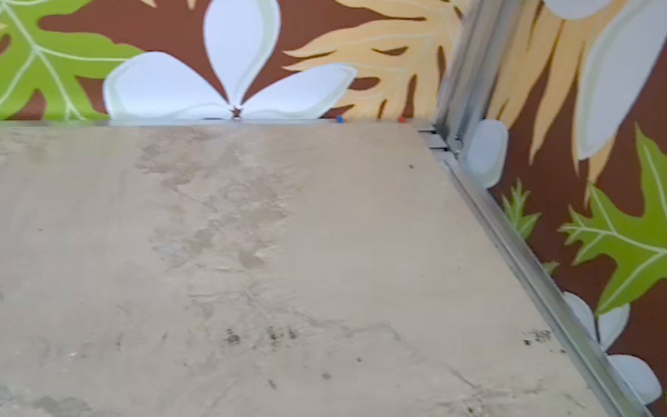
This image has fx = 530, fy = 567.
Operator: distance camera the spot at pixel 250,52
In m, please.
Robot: Approx. 0.493 m.
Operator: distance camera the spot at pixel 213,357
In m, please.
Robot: Approx. 0.281 m.
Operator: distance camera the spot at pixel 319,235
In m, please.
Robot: Approx. 0.377 m.
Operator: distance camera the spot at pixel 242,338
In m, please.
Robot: Approx. 0.295 m.
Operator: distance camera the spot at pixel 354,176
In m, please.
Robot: Approx. 0.444 m.
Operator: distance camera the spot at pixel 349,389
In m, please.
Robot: Approx. 0.281 m.
